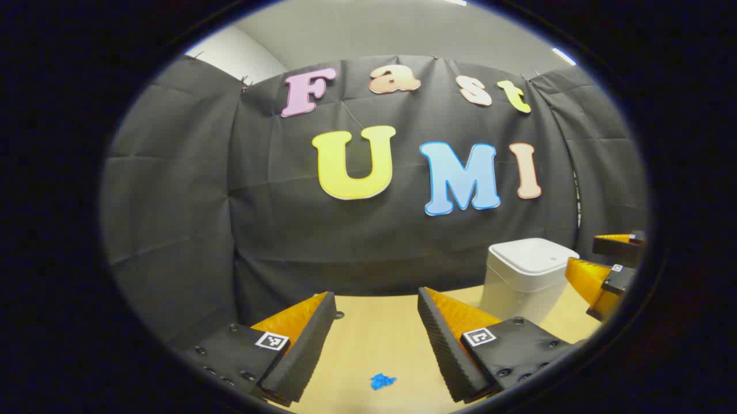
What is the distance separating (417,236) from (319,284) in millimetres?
537

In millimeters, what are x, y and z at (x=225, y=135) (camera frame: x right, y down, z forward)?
(-843, -506, 746)

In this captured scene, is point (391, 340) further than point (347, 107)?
No

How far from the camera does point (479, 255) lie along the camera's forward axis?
78.7 centimetres

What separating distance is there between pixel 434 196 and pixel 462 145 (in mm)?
339

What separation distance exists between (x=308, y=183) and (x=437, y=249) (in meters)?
0.682

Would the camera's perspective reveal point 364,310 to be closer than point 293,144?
Yes

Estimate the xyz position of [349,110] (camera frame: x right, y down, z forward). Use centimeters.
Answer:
(-9.6, -57.2, 78.7)

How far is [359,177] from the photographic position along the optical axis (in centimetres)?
78.9

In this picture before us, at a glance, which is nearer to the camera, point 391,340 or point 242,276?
point 391,340

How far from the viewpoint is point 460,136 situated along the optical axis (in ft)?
2.511

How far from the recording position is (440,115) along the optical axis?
0.765 m

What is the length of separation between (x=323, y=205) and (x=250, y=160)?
0.506 m

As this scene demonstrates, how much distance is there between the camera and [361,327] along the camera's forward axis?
542mm

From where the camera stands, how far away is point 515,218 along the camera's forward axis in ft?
2.449

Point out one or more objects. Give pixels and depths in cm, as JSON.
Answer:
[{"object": "wooden desktop", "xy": [380, 338], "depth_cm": 46.9}]

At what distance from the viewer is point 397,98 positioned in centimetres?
78.1

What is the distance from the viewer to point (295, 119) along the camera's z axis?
793 mm
